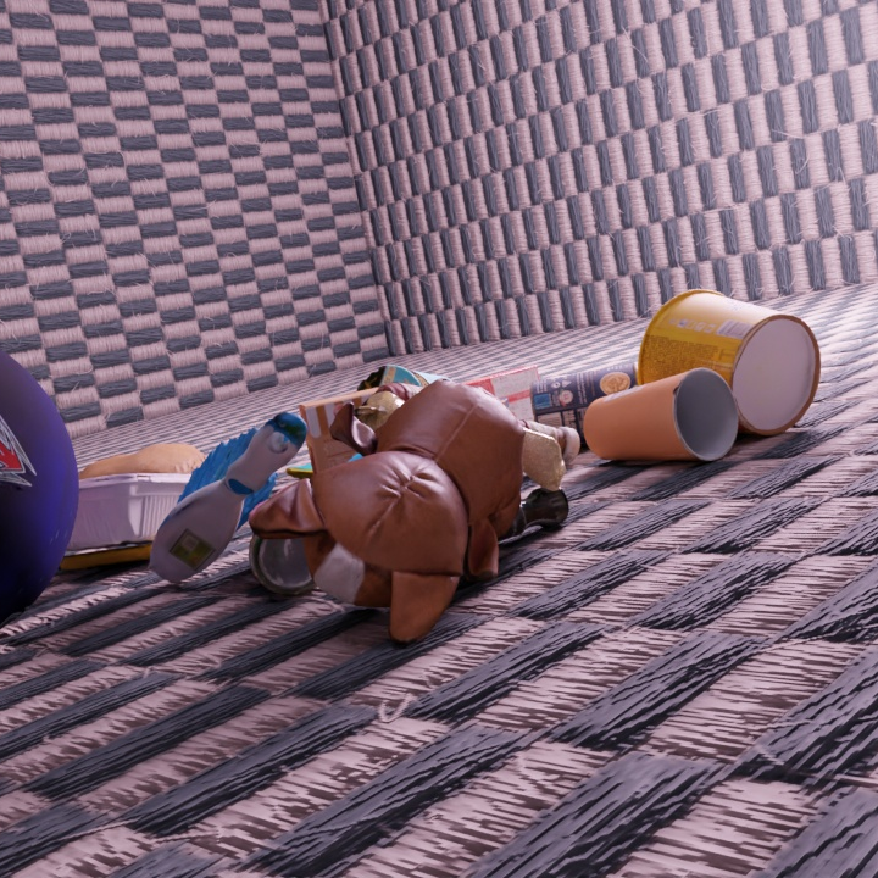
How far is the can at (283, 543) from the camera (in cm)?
82.9
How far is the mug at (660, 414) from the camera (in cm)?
98.2
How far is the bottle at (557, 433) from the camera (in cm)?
102.3
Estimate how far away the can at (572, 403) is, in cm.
113.9
